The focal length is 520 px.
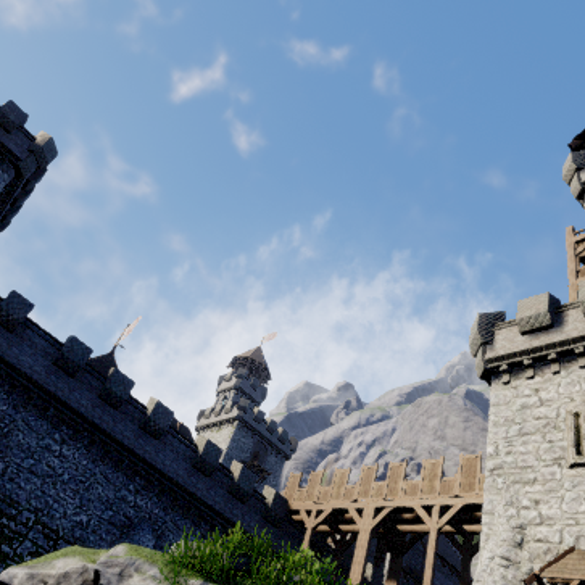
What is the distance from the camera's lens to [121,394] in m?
27.0

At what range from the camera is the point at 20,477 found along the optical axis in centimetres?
2281

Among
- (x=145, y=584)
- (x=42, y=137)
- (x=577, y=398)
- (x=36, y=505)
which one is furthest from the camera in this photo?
(x=42, y=137)

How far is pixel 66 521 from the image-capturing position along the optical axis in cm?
2369

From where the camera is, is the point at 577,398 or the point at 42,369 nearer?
the point at 577,398

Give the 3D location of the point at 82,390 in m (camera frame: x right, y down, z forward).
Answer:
(-11.27, 5.29, 26.01)

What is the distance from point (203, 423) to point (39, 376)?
5309 cm

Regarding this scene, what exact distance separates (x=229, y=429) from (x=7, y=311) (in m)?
49.7

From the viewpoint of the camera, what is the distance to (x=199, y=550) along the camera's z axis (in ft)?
34.7

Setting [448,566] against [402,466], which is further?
[448,566]

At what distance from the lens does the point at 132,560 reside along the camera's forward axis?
9.43 metres

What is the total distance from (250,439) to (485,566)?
5450cm

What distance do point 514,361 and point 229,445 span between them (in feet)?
165

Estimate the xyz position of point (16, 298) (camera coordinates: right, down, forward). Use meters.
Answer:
(-14.16, 0.36, 24.60)

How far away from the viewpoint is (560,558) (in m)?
17.5

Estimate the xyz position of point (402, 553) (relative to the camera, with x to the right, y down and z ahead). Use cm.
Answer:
(568, 1415, 2843)

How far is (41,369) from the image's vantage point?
2478 cm

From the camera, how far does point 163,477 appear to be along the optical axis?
27810 mm

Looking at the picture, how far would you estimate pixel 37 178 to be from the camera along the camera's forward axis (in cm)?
3282

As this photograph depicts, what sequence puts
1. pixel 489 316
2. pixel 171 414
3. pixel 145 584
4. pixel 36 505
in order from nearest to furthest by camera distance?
1. pixel 145 584
2. pixel 36 505
3. pixel 489 316
4. pixel 171 414

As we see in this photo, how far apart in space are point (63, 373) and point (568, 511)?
888 inches

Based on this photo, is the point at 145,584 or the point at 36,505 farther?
the point at 36,505

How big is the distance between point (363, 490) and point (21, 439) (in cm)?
1856
